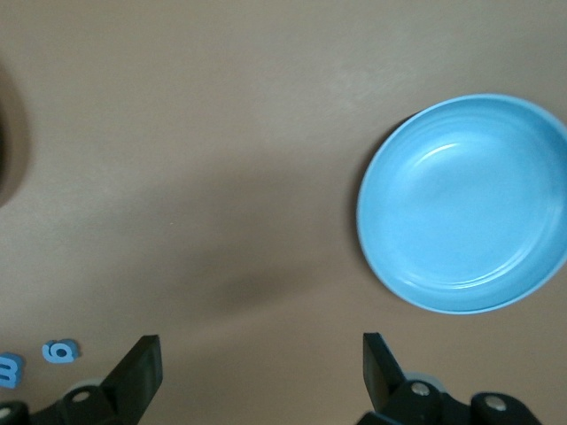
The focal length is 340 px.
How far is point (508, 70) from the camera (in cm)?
29.7
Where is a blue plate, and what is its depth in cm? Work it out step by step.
Pixel: (462, 214)
Edge pixels: (462, 96), (462, 313)
Span in pixels = 313 − 96 = 217 px
Actual span ≈ 19.6 cm
Distance = focal length × actual span / span in pixels = 340 × 19.6 / 217 = 30.7 cm
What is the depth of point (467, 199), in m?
0.319
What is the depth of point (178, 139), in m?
0.320
